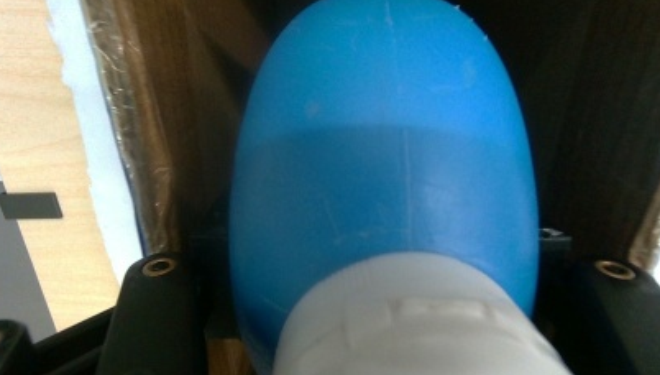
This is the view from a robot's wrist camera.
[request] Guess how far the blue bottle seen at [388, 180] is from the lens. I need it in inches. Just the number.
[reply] 2.5
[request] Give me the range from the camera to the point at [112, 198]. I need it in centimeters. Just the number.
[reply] 25.0
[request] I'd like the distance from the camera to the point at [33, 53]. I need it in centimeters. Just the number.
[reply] 22.6
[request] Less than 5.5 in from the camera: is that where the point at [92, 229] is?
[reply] no
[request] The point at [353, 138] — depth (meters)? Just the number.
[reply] 0.065
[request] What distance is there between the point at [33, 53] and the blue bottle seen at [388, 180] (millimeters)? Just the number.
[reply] 273
